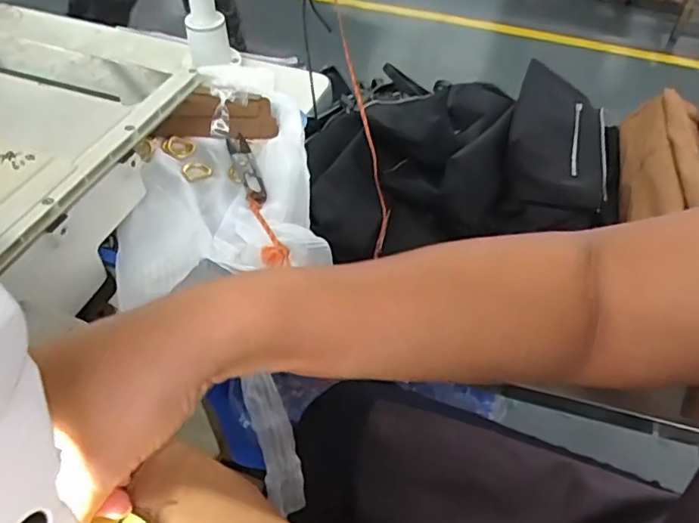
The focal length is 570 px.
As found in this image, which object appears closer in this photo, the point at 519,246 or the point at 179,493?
the point at 179,493

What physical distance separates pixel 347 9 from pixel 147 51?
186.4 centimetres

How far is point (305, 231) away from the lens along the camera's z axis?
542 millimetres

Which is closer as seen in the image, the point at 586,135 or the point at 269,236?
the point at 269,236

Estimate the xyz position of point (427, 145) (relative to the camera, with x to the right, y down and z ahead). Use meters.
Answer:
(0.087, -0.131, 0.645)

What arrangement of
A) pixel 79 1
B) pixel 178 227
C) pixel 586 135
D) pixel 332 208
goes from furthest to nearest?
pixel 79 1, pixel 586 135, pixel 332 208, pixel 178 227

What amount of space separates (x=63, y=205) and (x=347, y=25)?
2398 mm

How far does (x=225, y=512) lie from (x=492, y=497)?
281 mm

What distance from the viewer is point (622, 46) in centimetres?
228.4

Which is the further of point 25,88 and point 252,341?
point 25,88

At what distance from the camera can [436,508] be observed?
495 mm

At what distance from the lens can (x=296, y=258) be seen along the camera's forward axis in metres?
0.52

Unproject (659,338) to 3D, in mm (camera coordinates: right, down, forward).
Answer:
(152, 38, 282)

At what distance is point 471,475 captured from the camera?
1.604ft

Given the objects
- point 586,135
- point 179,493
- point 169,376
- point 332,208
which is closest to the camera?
point 169,376

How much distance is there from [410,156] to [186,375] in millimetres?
484

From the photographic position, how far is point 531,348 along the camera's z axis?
0.30 m

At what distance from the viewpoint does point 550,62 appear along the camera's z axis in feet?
8.41

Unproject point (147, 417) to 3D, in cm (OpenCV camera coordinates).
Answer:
(-8.2, 6.4, 23.4)

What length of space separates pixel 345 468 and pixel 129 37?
0.66 metres

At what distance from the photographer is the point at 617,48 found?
228.3 cm

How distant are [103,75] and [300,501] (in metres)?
0.46

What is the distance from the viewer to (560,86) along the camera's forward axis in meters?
0.73
